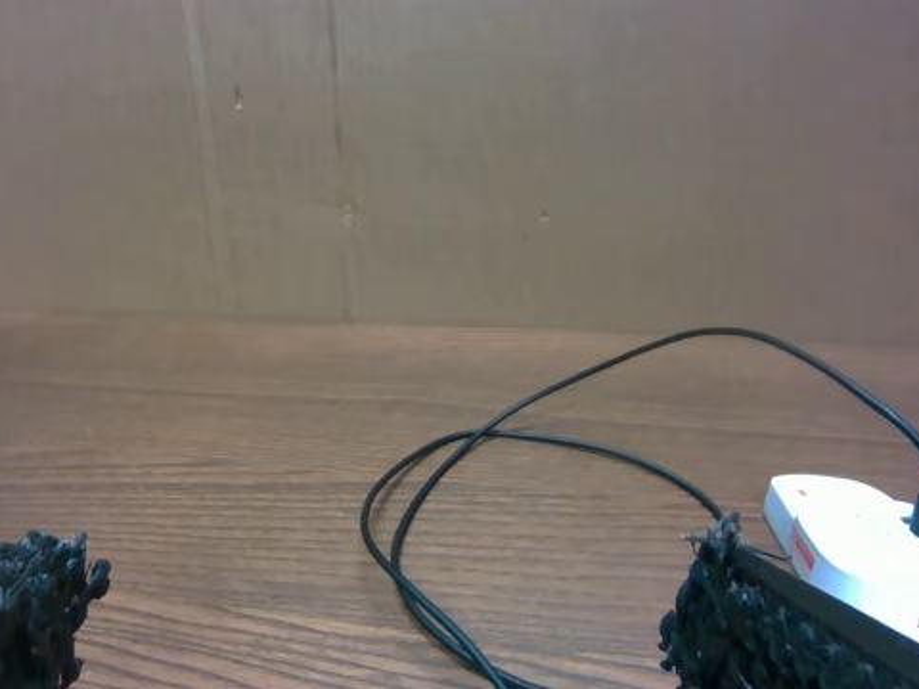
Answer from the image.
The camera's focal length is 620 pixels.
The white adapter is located 27 cm from the end effector's fingertips.
